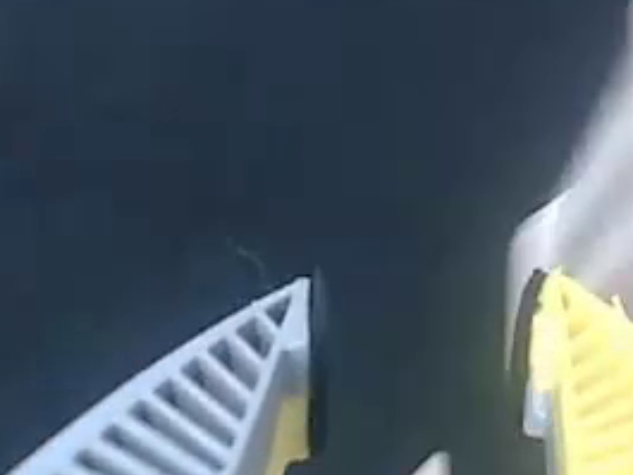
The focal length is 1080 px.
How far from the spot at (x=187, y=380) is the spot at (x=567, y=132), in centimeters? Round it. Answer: approx 26 cm
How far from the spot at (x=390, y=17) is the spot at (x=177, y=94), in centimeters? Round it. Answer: approx 7 cm
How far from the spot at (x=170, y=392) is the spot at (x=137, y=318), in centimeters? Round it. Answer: approx 23 cm
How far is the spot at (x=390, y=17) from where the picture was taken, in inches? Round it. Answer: Approximately 14 in.
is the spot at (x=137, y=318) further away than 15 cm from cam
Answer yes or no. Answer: Yes
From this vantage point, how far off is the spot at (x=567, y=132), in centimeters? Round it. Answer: I'd estimate 35 cm.
